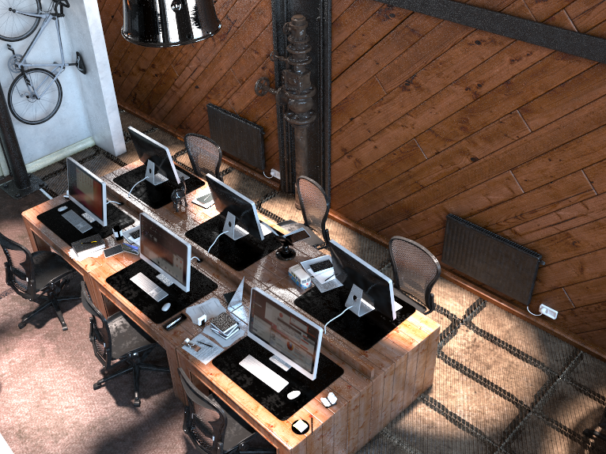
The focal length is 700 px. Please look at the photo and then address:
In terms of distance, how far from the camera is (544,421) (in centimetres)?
599

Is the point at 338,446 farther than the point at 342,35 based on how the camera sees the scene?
No

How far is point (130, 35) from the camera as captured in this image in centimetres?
303

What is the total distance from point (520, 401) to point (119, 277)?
3.76 meters

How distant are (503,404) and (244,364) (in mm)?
2331

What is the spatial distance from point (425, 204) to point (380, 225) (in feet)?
2.55

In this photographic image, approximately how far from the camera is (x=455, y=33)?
6084 mm

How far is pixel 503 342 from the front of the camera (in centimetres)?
672

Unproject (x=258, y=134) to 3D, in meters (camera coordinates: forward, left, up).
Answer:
(8.57, 0.55, 1.14)

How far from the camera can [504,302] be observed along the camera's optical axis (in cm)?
706

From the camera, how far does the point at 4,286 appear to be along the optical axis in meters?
7.49

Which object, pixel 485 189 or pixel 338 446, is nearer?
pixel 338 446

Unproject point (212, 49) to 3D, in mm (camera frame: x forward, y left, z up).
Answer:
(8596, 1113, 2181)

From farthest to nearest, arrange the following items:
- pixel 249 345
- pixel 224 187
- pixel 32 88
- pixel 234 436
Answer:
1. pixel 32 88
2. pixel 224 187
3. pixel 249 345
4. pixel 234 436

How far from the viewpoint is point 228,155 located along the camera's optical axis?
9.41m

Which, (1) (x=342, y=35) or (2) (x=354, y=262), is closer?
(2) (x=354, y=262)

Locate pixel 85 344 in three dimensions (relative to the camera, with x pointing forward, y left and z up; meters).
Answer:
(6.78, 2.12, -1.14)

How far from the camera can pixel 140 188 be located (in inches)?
300

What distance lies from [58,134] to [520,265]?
6291mm

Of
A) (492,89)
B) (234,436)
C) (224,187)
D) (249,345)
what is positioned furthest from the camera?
(224,187)

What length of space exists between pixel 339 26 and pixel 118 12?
4138mm

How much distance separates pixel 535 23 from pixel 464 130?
1253 mm

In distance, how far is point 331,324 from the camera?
590 centimetres
